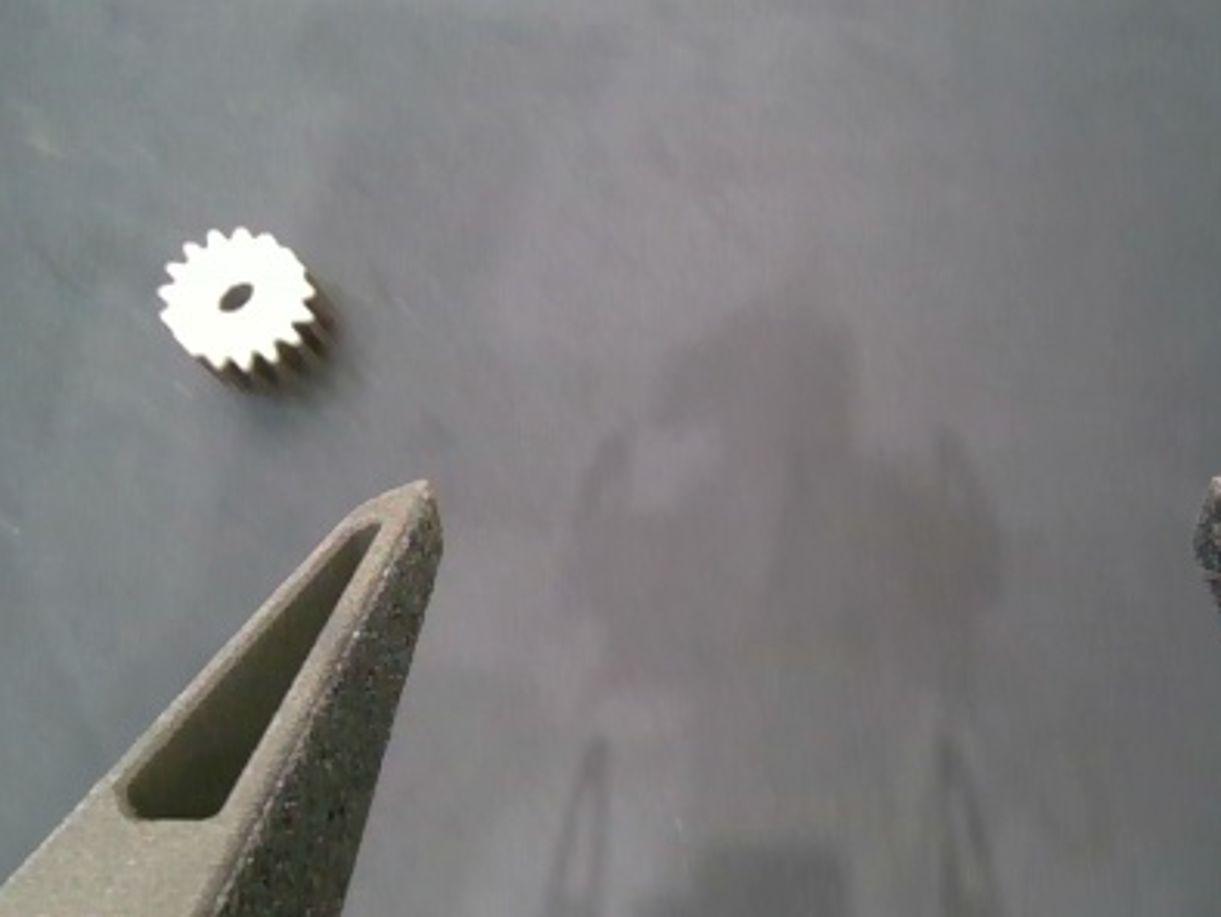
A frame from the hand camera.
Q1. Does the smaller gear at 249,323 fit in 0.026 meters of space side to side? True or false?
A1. false

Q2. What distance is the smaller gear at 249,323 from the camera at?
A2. 0.290 meters

